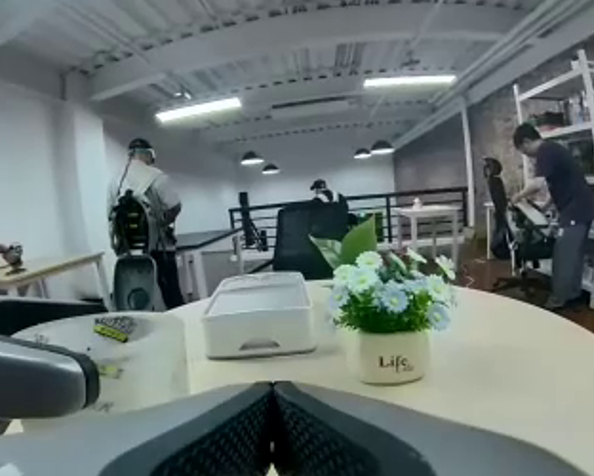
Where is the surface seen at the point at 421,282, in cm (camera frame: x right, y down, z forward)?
(16.0, 5.6, 35.2)

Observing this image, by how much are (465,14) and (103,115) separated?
4.438m

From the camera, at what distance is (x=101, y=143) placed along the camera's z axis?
3.123 m

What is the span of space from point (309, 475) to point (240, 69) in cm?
434.2

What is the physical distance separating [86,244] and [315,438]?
370.8 centimetres

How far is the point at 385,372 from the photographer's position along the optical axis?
36.8cm

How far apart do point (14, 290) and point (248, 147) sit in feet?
13.712

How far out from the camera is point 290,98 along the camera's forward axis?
14.457 feet

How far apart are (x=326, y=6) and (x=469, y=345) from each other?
325.3 cm

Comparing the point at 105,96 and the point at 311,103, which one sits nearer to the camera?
the point at 105,96

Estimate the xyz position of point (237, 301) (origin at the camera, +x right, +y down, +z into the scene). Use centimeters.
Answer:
(-11.2, 12.1, 52.6)

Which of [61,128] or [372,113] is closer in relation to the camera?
[61,128]

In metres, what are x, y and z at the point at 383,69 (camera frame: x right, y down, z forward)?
(1.342, -2.554, 3.970)

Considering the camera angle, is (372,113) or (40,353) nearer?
(40,353)

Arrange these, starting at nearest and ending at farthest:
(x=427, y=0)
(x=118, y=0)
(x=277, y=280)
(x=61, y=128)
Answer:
(x=277, y=280), (x=118, y=0), (x=427, y=0), (x=61, y=128)

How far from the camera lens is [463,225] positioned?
4.340 metres

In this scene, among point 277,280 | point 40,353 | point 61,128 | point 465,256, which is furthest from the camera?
point 465,256

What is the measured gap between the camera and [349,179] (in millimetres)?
4955

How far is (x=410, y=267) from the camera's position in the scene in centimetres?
39.0

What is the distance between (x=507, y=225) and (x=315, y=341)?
227.7 centimetres

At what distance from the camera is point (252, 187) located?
16.402ft

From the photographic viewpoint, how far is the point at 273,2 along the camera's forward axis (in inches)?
91.97

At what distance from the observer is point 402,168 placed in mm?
4896
